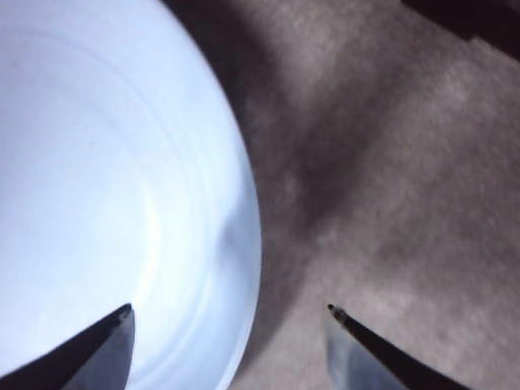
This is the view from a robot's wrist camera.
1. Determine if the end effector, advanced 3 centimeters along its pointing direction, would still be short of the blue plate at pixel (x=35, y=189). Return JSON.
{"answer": true}
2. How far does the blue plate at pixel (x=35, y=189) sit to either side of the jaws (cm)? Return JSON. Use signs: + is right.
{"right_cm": -7.9}
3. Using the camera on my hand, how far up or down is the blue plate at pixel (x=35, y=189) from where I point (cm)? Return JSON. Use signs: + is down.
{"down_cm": -2.2}
